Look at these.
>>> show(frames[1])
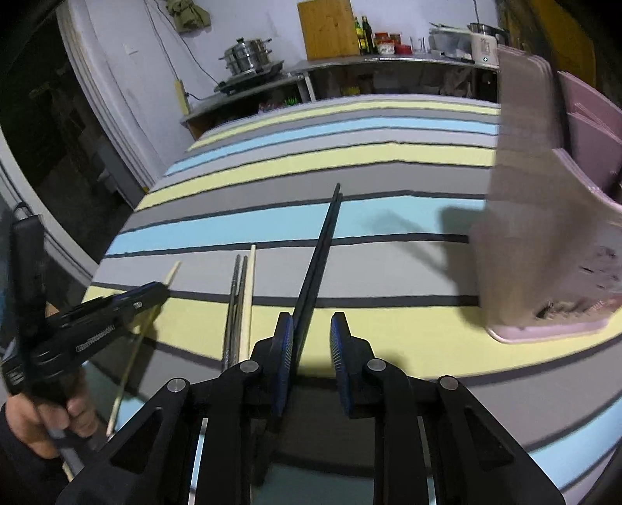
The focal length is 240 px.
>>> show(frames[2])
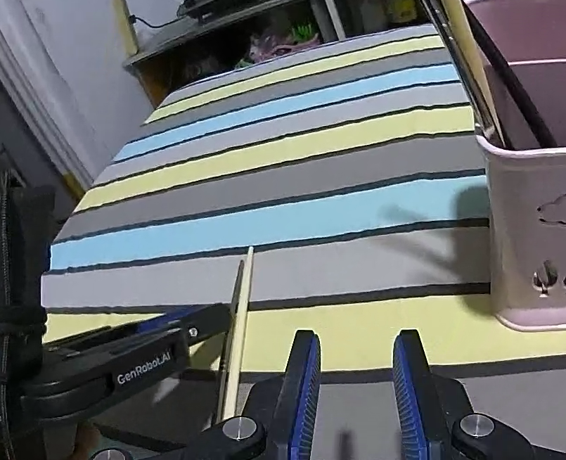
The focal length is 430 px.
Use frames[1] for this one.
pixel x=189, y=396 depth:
0.064 m
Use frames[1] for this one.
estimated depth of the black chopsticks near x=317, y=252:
0.181 m
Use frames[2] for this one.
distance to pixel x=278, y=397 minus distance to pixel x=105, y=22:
-1.208 m
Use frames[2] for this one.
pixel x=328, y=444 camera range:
0.193 m
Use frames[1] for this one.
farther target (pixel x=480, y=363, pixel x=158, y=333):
pixel x=158, y=333
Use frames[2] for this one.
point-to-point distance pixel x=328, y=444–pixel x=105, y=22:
1.527 m
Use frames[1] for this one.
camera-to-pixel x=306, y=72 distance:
0.854 m
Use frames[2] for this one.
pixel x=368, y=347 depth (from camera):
0.224 m
